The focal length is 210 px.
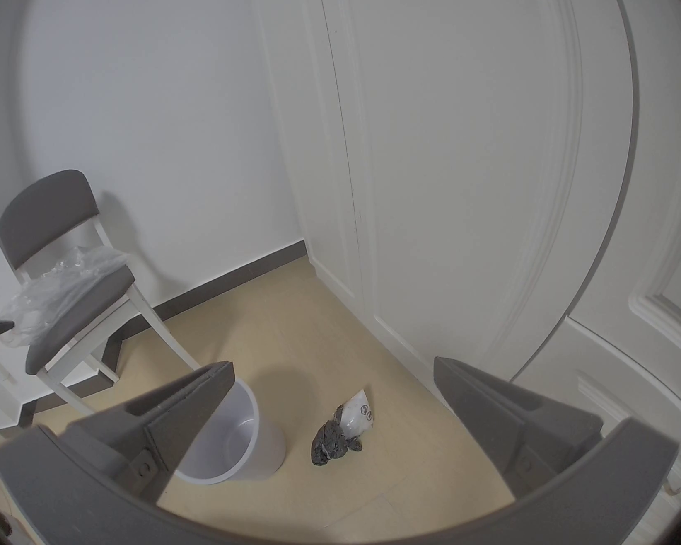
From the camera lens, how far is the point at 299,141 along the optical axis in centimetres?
51.8

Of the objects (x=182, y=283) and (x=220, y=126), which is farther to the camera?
(x=182, y=283)

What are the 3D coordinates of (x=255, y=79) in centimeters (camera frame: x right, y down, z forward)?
(-32.8, -75.4, 60.7)

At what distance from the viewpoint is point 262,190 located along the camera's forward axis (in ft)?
2.823

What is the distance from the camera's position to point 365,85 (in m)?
0.253

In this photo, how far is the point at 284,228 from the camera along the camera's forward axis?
1012mm

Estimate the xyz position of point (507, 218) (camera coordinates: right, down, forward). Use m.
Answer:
(0.180, -0.054, 0.192)

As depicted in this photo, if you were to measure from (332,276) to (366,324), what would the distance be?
0.201 metres

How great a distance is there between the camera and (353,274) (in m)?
0.602

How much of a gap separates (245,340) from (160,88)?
998 millimetres

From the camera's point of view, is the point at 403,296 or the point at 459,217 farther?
the point at 403,296

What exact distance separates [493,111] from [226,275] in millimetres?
1080

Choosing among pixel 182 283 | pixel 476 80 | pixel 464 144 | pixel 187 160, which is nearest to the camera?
pixel 476 80

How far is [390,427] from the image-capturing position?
0.476 metres

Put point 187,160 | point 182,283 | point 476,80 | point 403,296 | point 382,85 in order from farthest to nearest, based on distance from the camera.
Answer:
point 182,283
point 187,160
point 403,296
point 382,85
point 476,80

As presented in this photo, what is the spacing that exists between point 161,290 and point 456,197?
3.704 feet

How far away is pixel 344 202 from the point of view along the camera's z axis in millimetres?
474

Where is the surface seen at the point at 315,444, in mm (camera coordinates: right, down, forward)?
(-51, 380, 401)

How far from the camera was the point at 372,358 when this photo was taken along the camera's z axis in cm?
64.4

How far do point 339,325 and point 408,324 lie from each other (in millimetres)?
342

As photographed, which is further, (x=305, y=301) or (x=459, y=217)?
(x=305, y=301)

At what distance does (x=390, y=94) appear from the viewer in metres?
0.232

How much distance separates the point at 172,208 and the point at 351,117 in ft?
2.564
